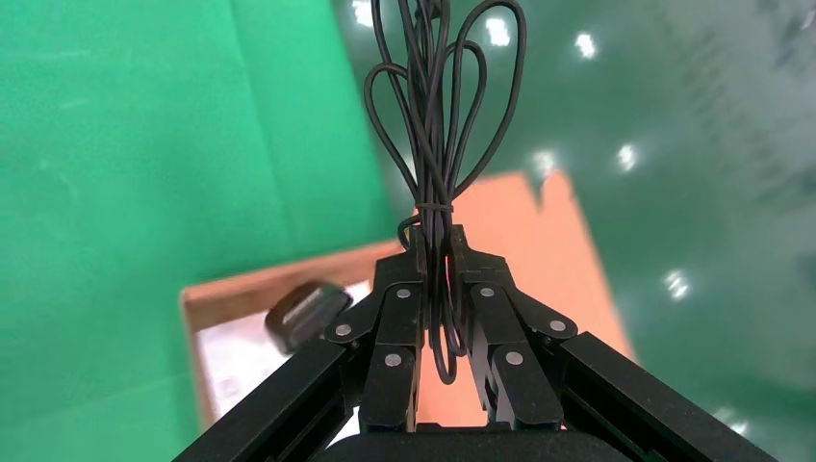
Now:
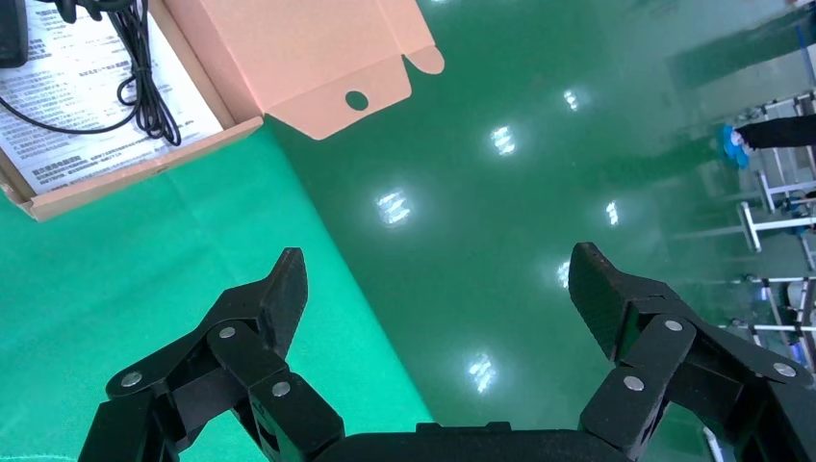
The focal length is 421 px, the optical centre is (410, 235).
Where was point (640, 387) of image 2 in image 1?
on the gripper
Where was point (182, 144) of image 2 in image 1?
out of view
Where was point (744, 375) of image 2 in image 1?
on the gripper
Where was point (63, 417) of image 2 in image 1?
out of view
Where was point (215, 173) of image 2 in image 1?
out of view
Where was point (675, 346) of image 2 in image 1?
on the gripper
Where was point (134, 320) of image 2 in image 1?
out of view
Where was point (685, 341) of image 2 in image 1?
on the gripper
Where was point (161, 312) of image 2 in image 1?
out of view
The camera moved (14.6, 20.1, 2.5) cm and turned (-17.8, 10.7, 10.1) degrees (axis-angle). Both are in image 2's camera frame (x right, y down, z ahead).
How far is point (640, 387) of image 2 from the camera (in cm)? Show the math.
In image 1: it moves with the camera, so can't triangulate
Estimated depth ≈ 7.9 cm
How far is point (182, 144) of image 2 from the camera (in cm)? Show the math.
In image 1: out of view, so can't triangulate
Estimated depth ≈ 35.9 cm
